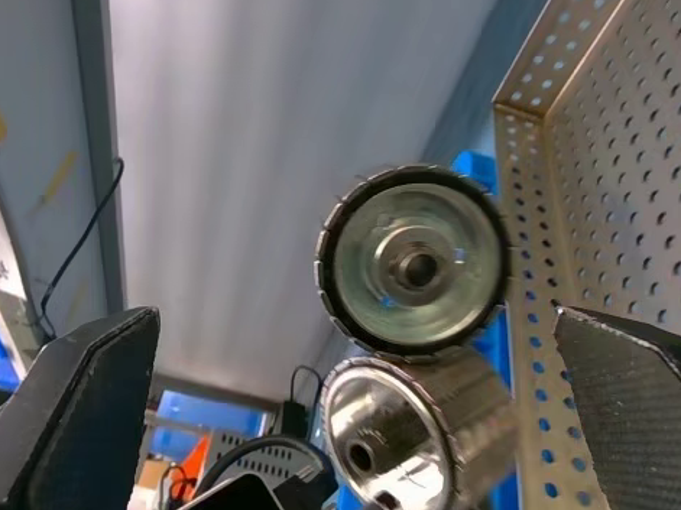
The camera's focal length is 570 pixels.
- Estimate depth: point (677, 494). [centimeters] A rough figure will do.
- 8 cm
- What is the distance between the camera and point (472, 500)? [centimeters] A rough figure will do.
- 11 cm
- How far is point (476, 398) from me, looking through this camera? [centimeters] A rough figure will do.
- 12 cm
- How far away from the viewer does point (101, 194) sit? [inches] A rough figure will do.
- 27 in
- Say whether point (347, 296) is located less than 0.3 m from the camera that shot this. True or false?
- true
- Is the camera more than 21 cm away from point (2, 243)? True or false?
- true
